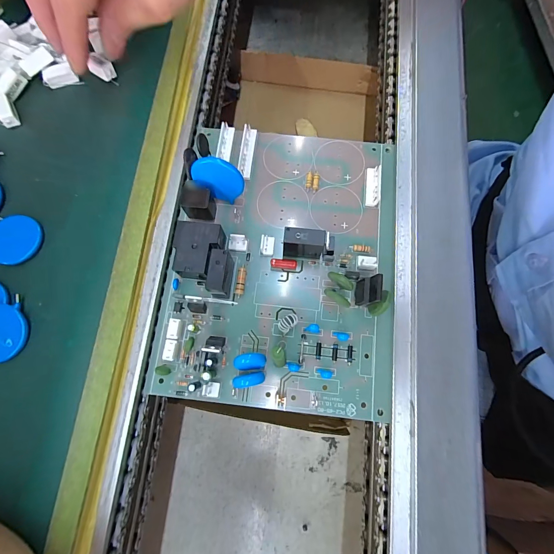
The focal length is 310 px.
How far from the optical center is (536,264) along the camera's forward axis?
0.634 feet

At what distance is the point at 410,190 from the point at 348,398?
0.140 m

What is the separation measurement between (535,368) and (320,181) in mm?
259

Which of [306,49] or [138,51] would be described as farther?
[306,49]

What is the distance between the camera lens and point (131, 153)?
214 millimetres

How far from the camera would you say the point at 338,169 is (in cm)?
21.6

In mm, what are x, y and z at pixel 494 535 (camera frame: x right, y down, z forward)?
(184, 219, 259)

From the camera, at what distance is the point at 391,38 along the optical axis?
25.0 centimetres

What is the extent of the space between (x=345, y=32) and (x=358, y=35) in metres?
0.016

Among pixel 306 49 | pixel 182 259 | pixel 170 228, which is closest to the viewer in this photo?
pixel 182 259

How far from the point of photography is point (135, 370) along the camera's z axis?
0.180 metres

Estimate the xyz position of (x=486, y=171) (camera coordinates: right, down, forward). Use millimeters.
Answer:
(242, -122, 353)

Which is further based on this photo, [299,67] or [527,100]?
[527,100]

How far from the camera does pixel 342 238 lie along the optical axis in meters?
0.203

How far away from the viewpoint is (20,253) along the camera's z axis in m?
0.194

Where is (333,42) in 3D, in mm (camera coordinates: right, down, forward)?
(69, -289, 377)

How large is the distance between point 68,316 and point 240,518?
0.213 meters

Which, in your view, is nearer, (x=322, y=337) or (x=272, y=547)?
(x=322, y=337)

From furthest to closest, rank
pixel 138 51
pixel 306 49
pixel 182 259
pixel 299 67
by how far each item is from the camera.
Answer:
pixel 306 49 > pixel 299 67 > pixel 138 51 > pixel 182 259

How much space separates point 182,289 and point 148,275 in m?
0.022

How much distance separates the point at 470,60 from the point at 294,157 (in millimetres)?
1604

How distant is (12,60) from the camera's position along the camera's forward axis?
0.228m

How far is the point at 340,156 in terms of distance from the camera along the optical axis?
0.219 metres
